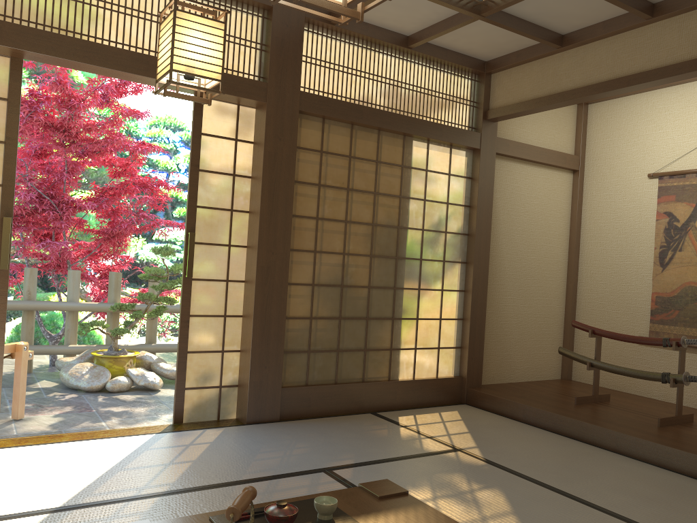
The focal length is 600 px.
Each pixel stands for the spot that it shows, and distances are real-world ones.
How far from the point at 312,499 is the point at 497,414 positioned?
3218mm

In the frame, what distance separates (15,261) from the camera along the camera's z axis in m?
8.99

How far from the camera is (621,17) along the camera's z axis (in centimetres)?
420

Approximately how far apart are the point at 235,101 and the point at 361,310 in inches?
72.0

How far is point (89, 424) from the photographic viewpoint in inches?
169

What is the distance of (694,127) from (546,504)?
3.74 meters

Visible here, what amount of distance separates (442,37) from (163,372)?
3911mm

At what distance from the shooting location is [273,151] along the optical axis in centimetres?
421

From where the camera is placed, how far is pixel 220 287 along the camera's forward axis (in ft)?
13.9

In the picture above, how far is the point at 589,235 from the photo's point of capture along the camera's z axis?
19.5 feet

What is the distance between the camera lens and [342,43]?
4.60 meters

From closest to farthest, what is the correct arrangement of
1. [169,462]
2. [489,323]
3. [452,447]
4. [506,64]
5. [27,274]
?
[169,462] → [452,447] → [506,64] → [489,323] → [27,274]

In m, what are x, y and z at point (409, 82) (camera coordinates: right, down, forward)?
(0.50, -1.46, 4.95)

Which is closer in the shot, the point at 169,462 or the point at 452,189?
the point at 169,462

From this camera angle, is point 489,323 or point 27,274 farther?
point 27,274

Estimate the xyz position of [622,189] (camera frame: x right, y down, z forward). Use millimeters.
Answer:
(2579, -676, 5683)

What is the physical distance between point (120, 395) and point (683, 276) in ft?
16.2

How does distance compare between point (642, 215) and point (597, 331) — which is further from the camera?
point (642, 215)

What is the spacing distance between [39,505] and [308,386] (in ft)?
6.95

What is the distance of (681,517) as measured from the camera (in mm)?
2962

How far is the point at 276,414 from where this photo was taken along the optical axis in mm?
4285

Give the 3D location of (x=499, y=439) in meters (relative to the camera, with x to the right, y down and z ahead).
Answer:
(1.04, 1.23, 4.16)

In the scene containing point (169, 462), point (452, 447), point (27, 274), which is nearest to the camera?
point (169, 462)
